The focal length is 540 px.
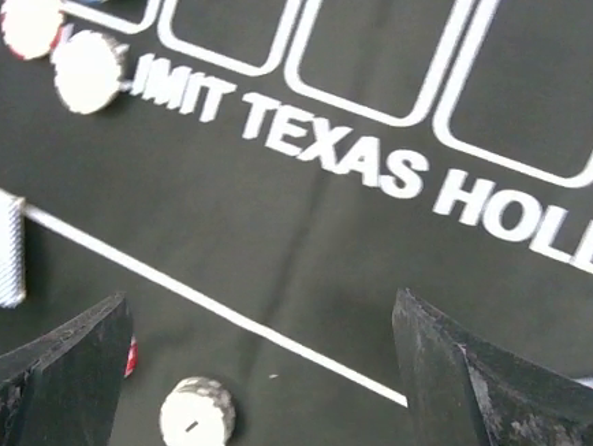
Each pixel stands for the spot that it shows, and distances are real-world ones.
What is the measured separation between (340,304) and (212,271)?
7.4 centimetres

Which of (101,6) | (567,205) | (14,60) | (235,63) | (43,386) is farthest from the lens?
(14,60)

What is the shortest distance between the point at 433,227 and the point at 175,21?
0.574 feet

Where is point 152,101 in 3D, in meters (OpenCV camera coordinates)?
(-0.081, -0.068, 0.299)

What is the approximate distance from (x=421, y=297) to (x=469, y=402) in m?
0.172

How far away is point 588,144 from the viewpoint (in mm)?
232

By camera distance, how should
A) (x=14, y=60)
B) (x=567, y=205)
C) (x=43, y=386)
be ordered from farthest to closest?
(x=14, y=60)
(x=567, y=205)
(x=43, y=386)

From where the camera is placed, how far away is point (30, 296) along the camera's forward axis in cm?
34.2

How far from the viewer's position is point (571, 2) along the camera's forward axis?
23.0 centimetres

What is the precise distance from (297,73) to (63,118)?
0.150m

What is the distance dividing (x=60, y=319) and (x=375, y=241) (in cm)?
20.8

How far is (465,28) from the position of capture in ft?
0.801

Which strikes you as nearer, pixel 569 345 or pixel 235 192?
pixel 569 345

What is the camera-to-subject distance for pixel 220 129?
0.287m

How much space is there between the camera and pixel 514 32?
23.8cm

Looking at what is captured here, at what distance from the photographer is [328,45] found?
0.265 meters

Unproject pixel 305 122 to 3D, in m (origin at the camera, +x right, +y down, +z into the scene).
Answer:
(0.004, -0.050, 0.272)

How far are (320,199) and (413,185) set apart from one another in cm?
4.7

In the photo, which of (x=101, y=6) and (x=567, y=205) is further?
(x=101, y=6)

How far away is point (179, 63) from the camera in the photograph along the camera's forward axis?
0.957 ft

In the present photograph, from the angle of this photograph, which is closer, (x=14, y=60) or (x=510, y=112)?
(x=510, y=112)

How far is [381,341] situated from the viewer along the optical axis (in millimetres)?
270

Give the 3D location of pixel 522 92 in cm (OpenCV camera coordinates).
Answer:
(10.0, -5.7, 23.9)
